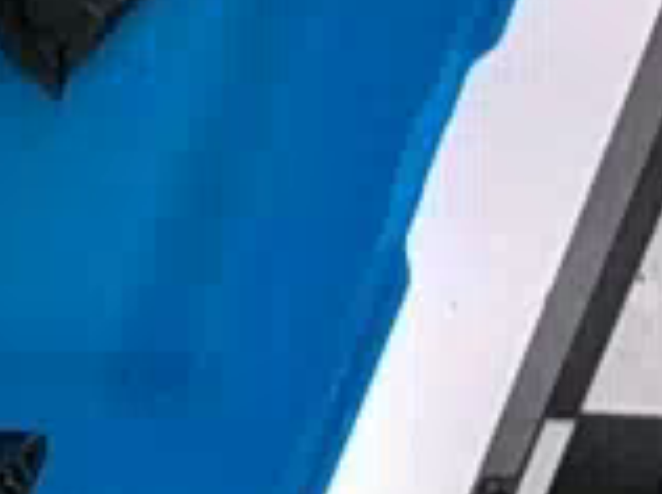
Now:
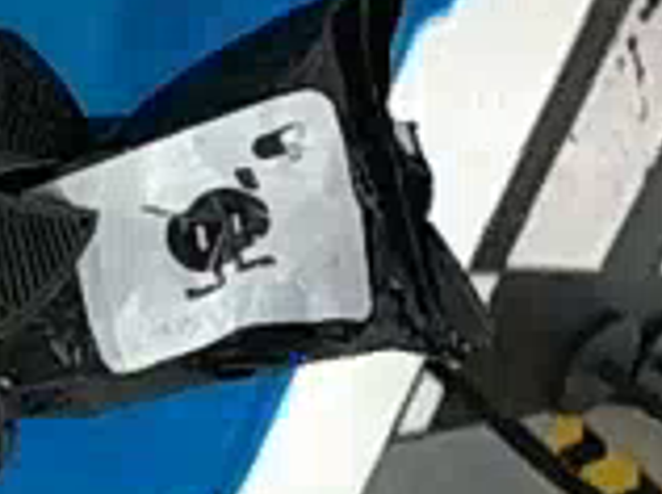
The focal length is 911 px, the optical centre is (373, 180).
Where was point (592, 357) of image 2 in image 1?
out of view
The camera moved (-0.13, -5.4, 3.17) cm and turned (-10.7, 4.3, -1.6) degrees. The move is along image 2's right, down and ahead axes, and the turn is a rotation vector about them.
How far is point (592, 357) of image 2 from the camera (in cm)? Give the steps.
In image 1: out of view, so can't triangulate
Depth ≈ 242.0 cm
